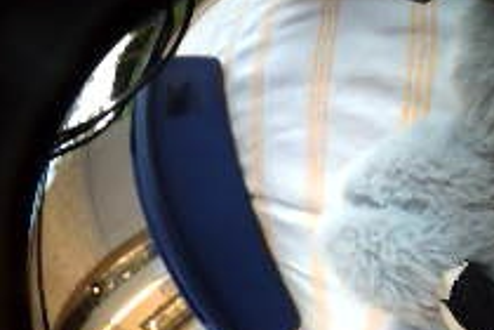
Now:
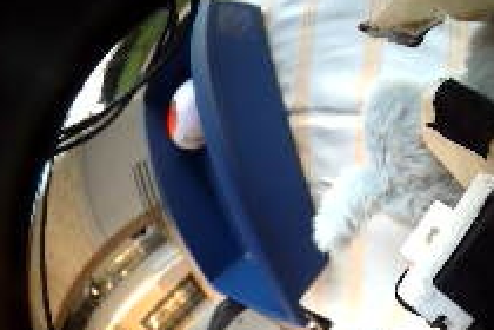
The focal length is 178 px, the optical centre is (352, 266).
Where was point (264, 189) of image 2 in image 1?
[230, 288]
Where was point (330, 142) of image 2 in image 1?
[290, 234]
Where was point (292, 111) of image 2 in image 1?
[254, 196]
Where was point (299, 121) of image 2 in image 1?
[261, 207]
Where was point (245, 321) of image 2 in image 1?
out of view
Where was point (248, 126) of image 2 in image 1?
[208, 231]
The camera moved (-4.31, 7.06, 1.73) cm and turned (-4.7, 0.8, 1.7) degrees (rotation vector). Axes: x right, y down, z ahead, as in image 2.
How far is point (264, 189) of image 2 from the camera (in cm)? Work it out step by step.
Same point in image 1: (230, 288)
Lens distortion: too large to triangulate
Depth by eye ≈ 12.3 cm
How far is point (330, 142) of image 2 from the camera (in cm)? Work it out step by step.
Same point in image 1: (290, 234)
Lens distortion: too large to triangulate
Depth by eye ≈ 14.2 cm
